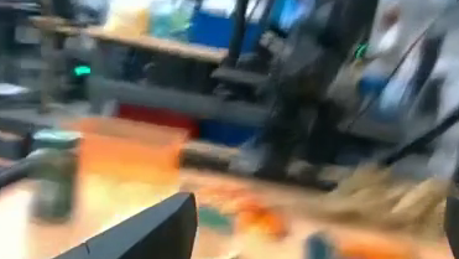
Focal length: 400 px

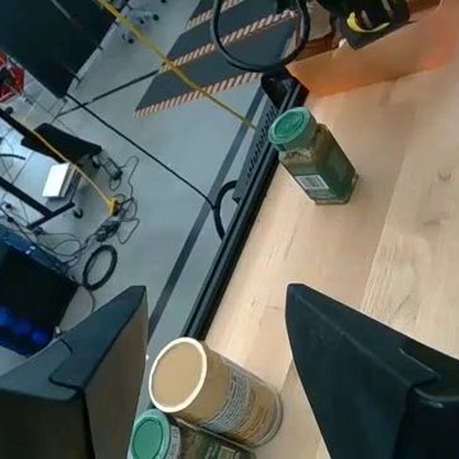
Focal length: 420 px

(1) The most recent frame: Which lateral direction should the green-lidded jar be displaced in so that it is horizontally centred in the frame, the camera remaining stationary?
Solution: Left.
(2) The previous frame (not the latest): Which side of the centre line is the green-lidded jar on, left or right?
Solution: Left.
